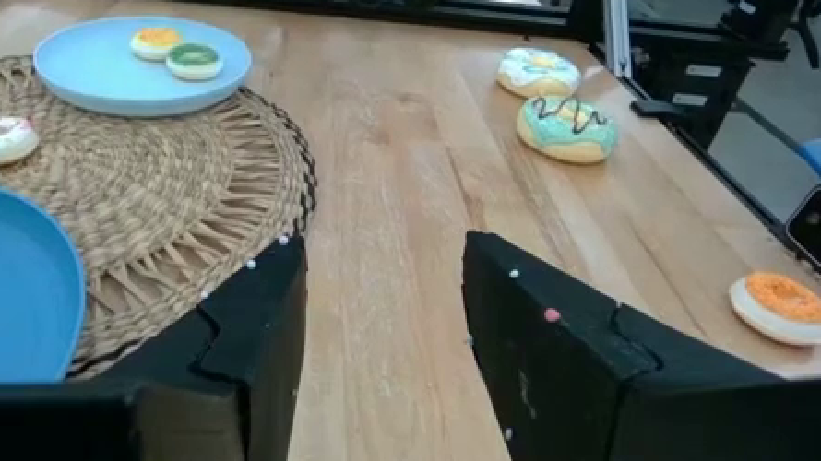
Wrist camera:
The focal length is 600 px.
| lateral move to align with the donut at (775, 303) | right: 25.0 centimetres |
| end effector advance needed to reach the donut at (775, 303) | 19.4 centimetres |
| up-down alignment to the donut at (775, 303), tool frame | down: 14.7 centimetres |
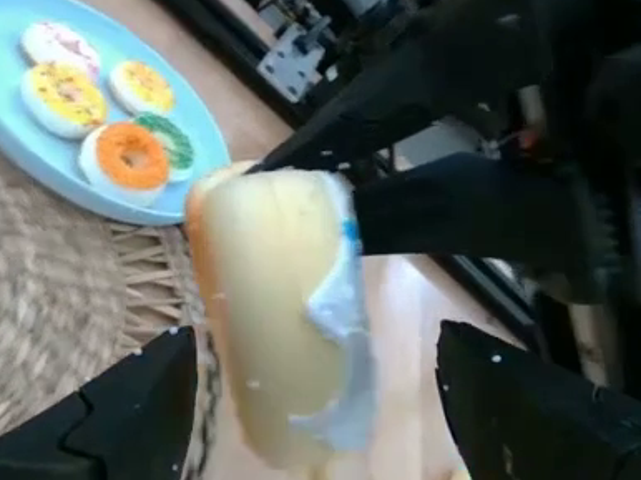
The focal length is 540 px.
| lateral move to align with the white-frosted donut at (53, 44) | left: 13.6 centimetres |
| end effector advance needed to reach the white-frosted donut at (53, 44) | 24.3 centimetres |
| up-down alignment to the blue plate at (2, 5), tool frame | up: 7.9 centimetres |
